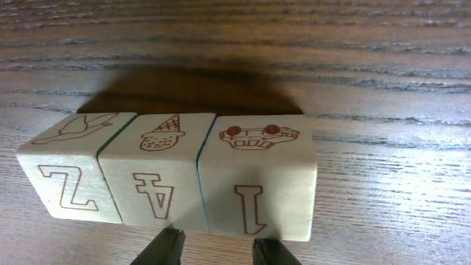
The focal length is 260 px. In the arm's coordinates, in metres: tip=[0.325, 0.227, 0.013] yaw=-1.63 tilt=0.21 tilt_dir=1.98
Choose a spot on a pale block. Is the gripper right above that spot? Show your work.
Pale block: at (257, 162)
Where the gripper would land: (224, 197)
Gap right in the picture ≈ 0.013 m
Gap up in the picture ≈ 0.041 m
Picture right, in the arm's axes = (cos(yaw), sin(yaw)) = (cos(-1.63), sin(-1.63)) = (-0.059, -0.998)
Picture up, in the arm's axes = (-sin(yaw), cos(yaw)) = (0.998, -0.059)
Move = gap right * picture right + gap up * picture up = 0.013 * (-0.059, -0.998) + 0.041 * (0.998, -0.059) = (0.040, -0.015) m
Goal = tip + move = (0.325, 0.227) + (0.040, -0.015) = (0.365, 0.212) m
Distance to move = sqrt(0.040^2 + (-0.015)^2) = 0.043 m
Lined up (within 0.02 m)? 0.043 >= 0.02, so no
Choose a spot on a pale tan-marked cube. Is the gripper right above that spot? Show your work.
Pale tan-marked cube: at (148, 159)
Where the gripper would land: (224, 197)
Gap right in the picture ≈ -0.016 m
Gap up in the picture ≈ 0.038 m
Picture right, in the arm's axes = (cos(yaw), sin(yaw)) = (cos(-1.63), sin(-1.63)) = (-0.059, -0.998)
Picture up, in the arm's axes = (-sin(yaw), cos(yaw)) = (0.998, -0.059)
Move = gap right * picture right + gap up * picture up = -0.016 * (-0.059, -0.998) + 0.038 * (0.998, -0.059) = (0.039, 0.014) m
Goal = tip + move = (0.325, 0.227) + (0.039, 0.014) = (0.364, 0.241) m
Distance to move = sqrt(0.039^2 + 0.014^2) = 0.041 m
Lined up (within 0.02 m)? 0.041 >= 0.02, so no
